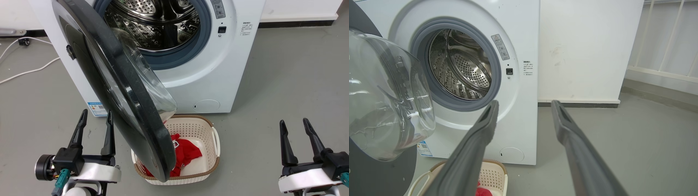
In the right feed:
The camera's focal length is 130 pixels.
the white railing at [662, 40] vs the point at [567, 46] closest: point at [567, 46]
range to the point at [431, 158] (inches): 28.9
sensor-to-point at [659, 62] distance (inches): 50.0
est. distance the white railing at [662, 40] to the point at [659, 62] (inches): 8.1
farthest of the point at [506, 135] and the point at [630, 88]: point at [630, 88]
